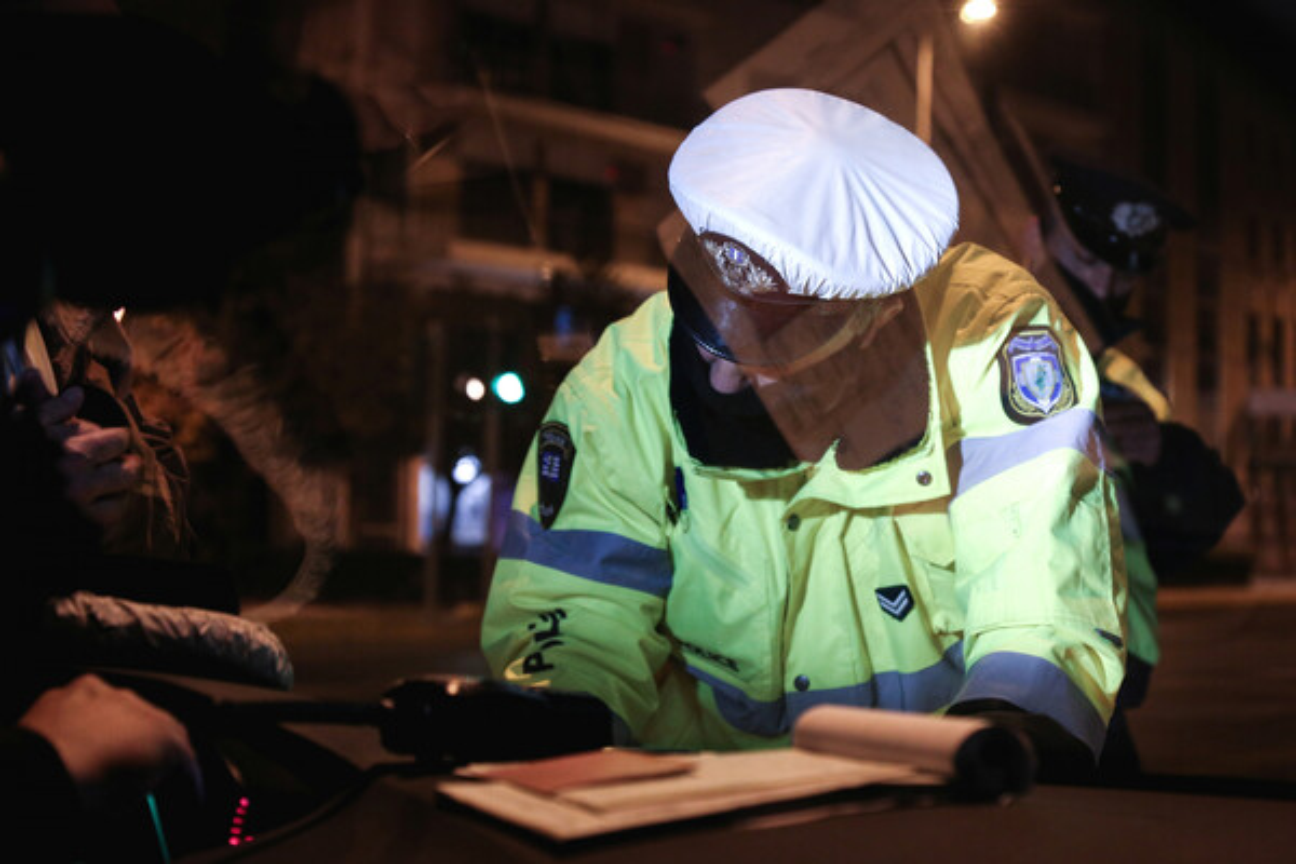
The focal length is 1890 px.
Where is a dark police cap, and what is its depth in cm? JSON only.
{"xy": [1115, 214], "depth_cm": 288.6}
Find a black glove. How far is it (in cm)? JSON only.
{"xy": [489, 720], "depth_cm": 158.9}
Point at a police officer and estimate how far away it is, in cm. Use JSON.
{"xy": [819, 465], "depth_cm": 201.8}
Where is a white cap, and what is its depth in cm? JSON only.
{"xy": [817, 193], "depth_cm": 187.4}
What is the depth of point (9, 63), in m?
1.61
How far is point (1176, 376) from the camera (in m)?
3.24
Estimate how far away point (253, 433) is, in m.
2.12
